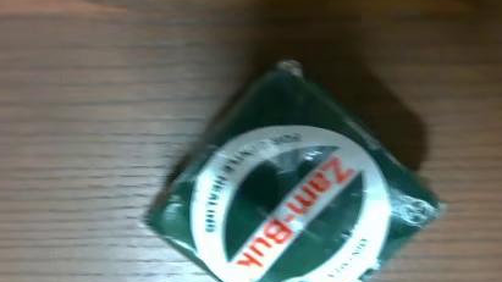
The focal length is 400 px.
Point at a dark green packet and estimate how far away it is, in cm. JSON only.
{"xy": [292, 205], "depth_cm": 10.8}
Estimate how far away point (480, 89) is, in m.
0.125
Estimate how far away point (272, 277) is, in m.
0.114
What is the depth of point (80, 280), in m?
0.144
